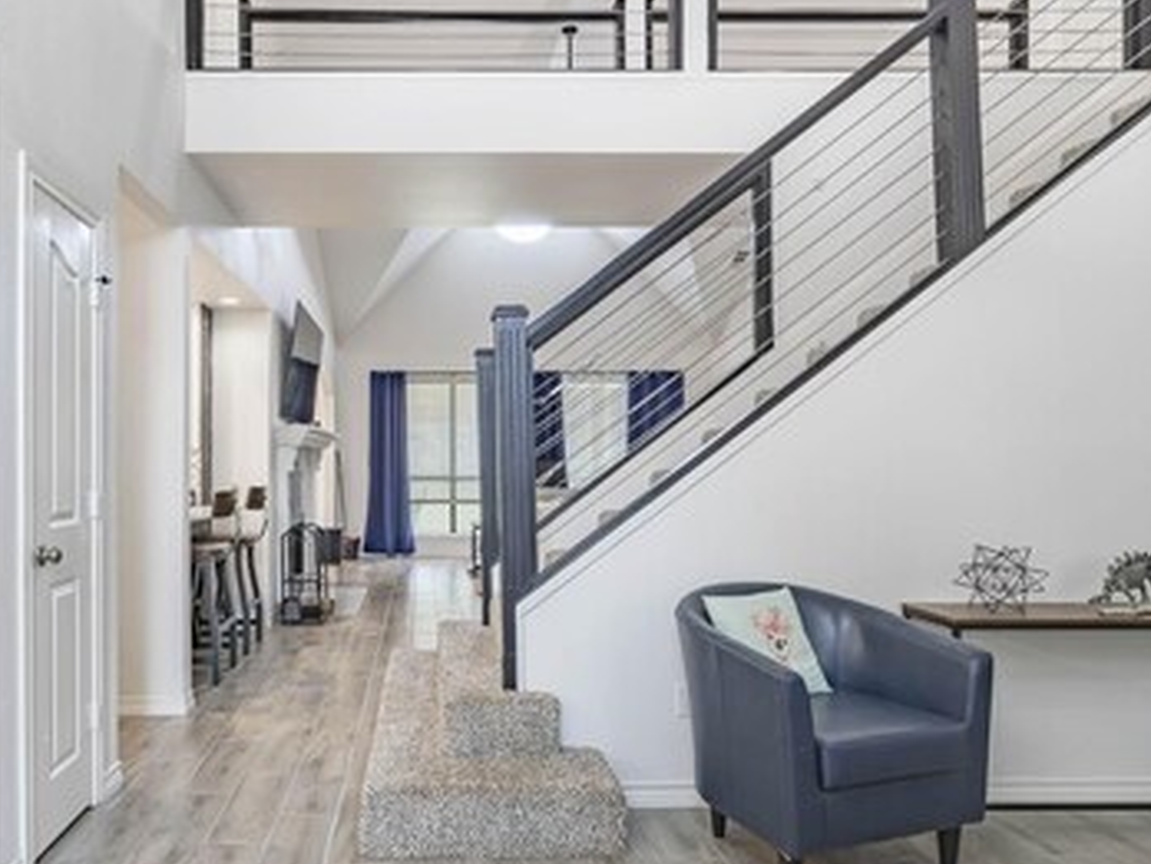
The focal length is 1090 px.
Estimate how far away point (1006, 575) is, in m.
3.703
